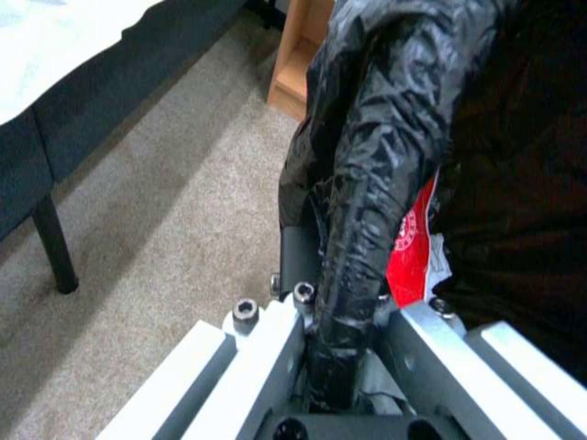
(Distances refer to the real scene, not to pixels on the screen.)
### Calculate the distance from the spot at pixel column 206, row 313 to the spot at pixel column 60, row 269.
21.8 cm.

### Calculate the distance from the spot at pixel column 111, row 123 to the spot at pixel column 36, row 286.
24.0 cm.

### Which lies at a shorter distance from the camera: the spot at pixel column 206, row 313 or the spot at pixel column 262, row 248?
The spot at pixel column 206, row 313.

### Work out how far the spot at pixel column 290, row 91 is from the spot at pixel column 224, row 157.
25.6 cm.

### Which is farther from the spot the photo was taken from, the spot at pixel column 290, row 91 or the spot at pixel column 111, row 123?
The spot at pixel column 290, row 91.

### Tell me the distance from the viewpoint to the spot at pixel column 60, row 269.
43.5 cm.

### Is the spot at pixel column 224, row 157 nearer than 40 cm to the camera or not?
No.

### Distance of the spot at pixel column 36, row 286 from the lens?
45.6 cm.

